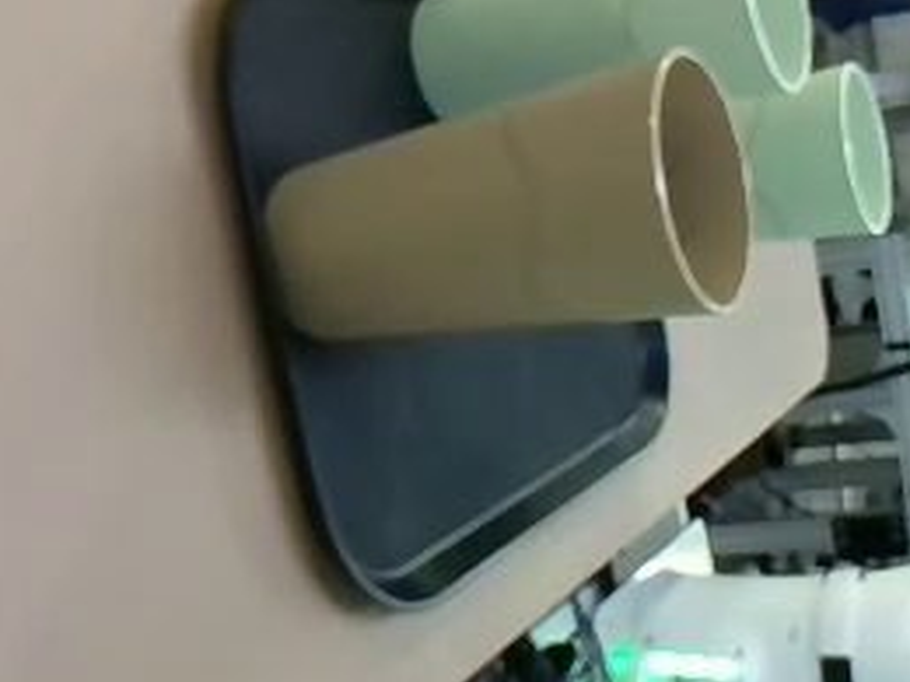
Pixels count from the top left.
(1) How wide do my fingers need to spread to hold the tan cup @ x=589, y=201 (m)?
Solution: 0.070 m.
